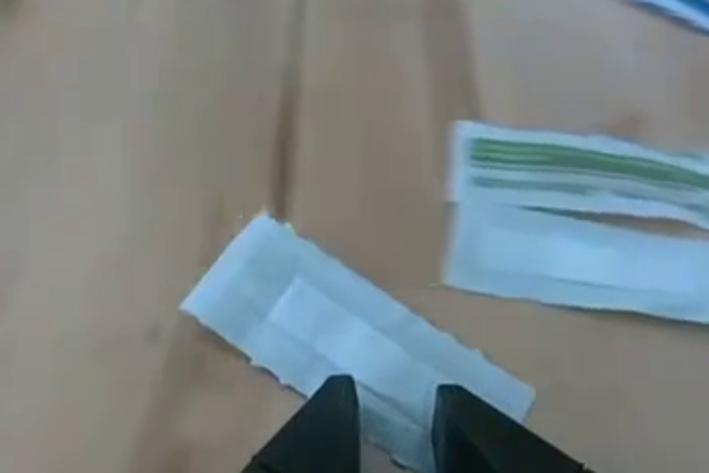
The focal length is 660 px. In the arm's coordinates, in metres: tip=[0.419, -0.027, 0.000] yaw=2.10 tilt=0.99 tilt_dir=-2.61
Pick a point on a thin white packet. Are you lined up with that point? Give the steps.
Thin white packet: pixel (540, 257)
Where the gripper would land if lowered vertically: (407, 412)
Error right in the picture ≈ 0.026 m
Error up in the picture ≈ 0.030 m
Picture right, in the arm's axes = (cos(yaw), sin(yaw)) = (cos(2.10), sin(2.10)) = (-0.505, 0.863)
Picture up, in the arm's axes = (-sin(yaw), cos(yaw)) = (-0.863, -0.505)
Move = error right × picture right + error up × picture up = 0.026 × (-0.505, 0.863) + 0.030 × (-0.863, -0.505) = (-0.039, 0.007) m
Goal = tip + move = (0.419, -0.027) + (-0.039, 0.007) = (0.380, -0.020) m
Distance to move = √((-0.039)² + 0.007²) = 0.040 m
Lined up (within 0.02 m)? 0.040 ≥ 0.02, so no
